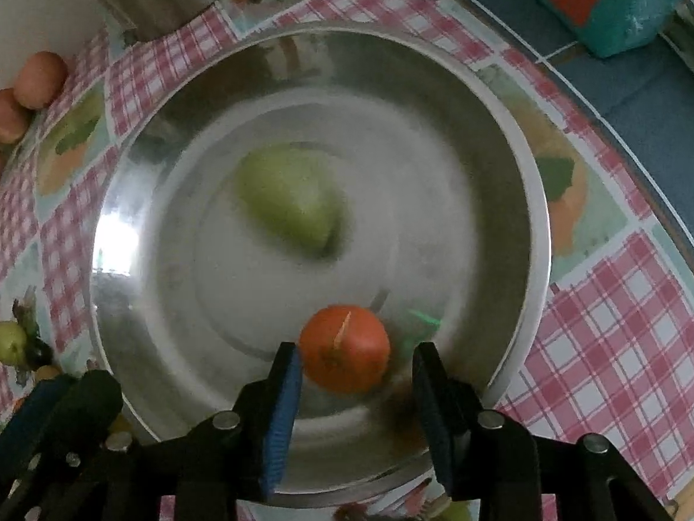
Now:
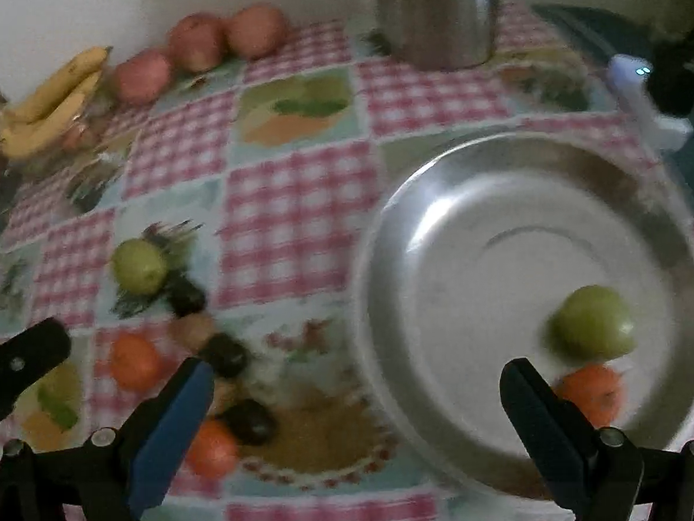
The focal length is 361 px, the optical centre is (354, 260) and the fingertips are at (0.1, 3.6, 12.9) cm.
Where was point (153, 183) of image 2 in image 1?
[6, 264]
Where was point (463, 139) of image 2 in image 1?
[159, 106]
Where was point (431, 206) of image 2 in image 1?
[149, 191]
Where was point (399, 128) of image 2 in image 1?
[134, 118]
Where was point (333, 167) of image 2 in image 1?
[94, 186]
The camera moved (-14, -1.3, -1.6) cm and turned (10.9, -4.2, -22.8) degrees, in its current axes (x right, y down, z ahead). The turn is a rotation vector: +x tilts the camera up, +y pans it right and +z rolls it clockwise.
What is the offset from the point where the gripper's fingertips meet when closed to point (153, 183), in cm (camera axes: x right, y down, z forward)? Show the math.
Same point in image 1: (6, 264)
Lens distortion: too large to triangulate
Depth ≈ 29.1 cm
Right of the camera ≈ -18.5 cm
Down from the camera ≈ -7.1 cm
Offset = (right, down, depth) - fingertips = (-18.5, -7.1, 29.1) - (0.1, 3.6, 12.9) = (-18.6, -10.7, 16.2) cm
Would closing now pinch that exact spot? no
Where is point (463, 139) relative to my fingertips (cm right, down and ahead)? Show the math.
Same point in image 1: (159, 106)
Lens distortion: too large to triangulate
Depth ≈ 21.7 cm
Right of the camera ≈ 7.1 cm
Down from the camera ≈ -7.8 cm
Offset = (right, down, depth) - fingertips = (7.1, -7.8, 21.7) - (0.1, 3.6, 12.9) = (7.0, -11.4, 8.8) cm
Would closing now pinch that exact spot? no
